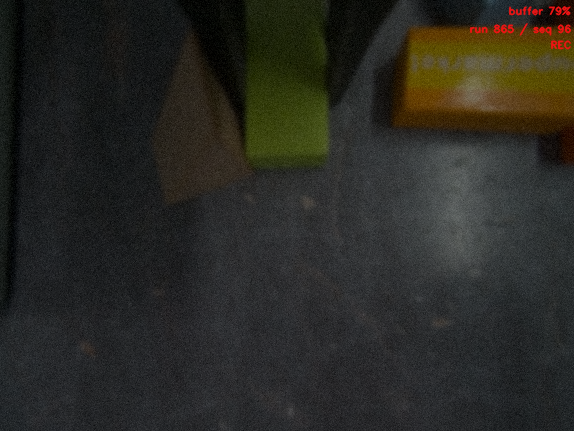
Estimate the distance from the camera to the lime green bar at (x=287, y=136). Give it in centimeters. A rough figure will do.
8
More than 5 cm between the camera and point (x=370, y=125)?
Yes
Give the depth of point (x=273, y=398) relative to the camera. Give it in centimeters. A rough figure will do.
9
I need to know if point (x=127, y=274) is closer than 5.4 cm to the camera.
No
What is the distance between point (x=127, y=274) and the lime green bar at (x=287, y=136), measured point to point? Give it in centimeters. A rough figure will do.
9
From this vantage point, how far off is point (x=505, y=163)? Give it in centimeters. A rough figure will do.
9
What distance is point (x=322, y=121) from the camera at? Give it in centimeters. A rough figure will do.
8
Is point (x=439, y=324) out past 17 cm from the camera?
No
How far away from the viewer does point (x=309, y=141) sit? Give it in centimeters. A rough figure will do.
8
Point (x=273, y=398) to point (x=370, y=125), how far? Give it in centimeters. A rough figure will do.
11
